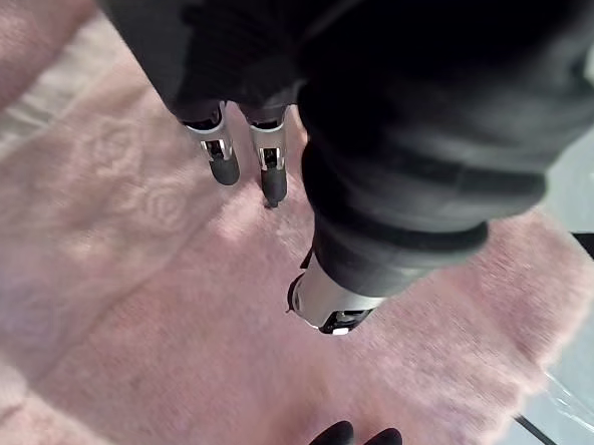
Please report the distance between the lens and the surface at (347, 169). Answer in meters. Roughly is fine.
0.06m.
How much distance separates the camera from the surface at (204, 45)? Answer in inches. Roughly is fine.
3in.
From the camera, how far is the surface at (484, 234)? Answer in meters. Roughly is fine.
0.07m.
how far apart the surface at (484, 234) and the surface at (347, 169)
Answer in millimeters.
37mm.
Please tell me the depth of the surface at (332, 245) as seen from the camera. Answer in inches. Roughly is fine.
3in.
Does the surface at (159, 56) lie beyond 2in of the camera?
Yes.
